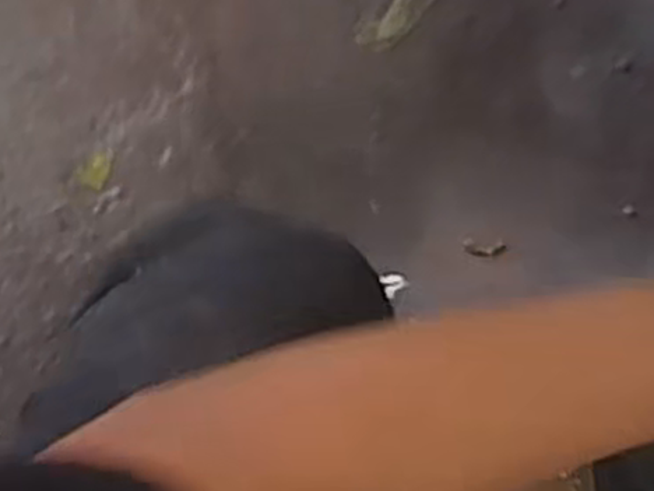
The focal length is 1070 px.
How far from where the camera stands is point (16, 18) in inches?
34.73

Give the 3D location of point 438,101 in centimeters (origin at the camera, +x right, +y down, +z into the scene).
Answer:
(9.3, -12.3, 92.7)

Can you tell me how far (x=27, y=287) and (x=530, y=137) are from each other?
1.449 ft

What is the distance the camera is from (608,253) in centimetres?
93.3

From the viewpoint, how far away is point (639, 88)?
0.982m

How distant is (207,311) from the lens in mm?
538

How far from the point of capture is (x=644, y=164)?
923mm

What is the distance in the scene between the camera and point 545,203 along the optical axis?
930 mm

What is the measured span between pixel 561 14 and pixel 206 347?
0.561m

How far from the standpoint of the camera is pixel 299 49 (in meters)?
0.919

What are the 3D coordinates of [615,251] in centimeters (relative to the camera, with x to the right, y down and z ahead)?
(24.1, 0.5, 93.1)

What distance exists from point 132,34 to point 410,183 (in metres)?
0.268

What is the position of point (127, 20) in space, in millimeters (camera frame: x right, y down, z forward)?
(-170, -191, 895)

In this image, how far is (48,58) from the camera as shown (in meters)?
0.880

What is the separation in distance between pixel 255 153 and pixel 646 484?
39.6 cm

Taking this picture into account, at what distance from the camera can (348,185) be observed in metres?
0.914
